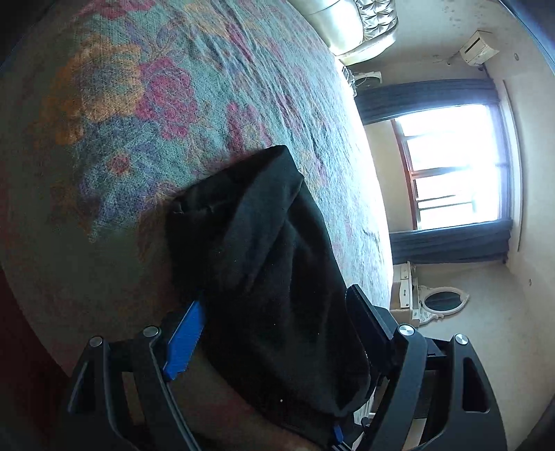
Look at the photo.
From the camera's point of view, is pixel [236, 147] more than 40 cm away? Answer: No
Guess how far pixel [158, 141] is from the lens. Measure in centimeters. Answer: Around 10.8 cm.
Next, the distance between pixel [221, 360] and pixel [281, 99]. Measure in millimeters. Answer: ~321 mm
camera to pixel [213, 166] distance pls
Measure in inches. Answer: I'd say 6.0 in.
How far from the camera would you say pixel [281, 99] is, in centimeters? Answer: 26.8 cm or so.
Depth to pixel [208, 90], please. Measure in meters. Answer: Around 0.147 m.
